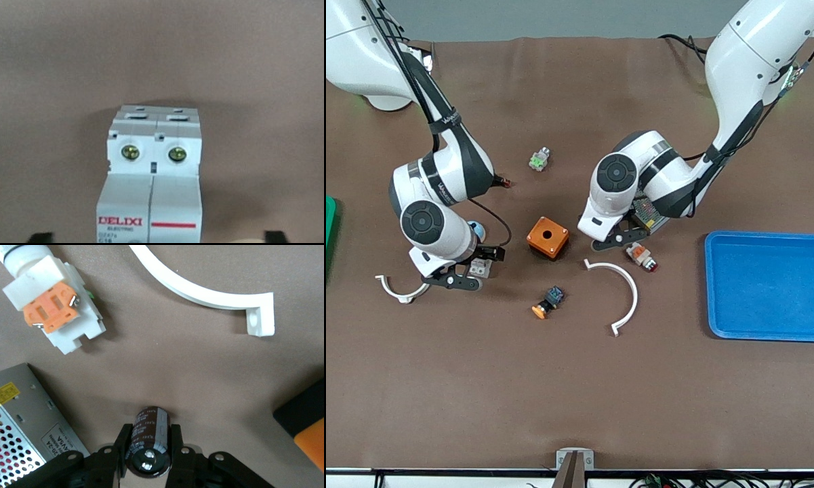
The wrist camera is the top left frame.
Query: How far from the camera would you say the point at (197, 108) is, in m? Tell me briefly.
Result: The z-distance from the camera to the point at (197, 108) is 0.187 metres.
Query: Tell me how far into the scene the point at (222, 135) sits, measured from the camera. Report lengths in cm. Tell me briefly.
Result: From where the picture was taken, the point at (222, 135) is about 19.1 centimetres away.
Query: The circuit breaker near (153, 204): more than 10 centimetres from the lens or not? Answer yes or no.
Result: Yes
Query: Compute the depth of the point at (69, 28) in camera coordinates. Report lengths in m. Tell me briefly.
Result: The distance between the lens and the point at (69, 28) is 0.177 metres.
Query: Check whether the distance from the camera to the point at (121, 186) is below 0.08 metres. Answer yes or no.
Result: No
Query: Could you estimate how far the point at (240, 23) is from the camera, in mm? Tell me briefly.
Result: The point at (240, 23) is at a depth of 172 millimetres.
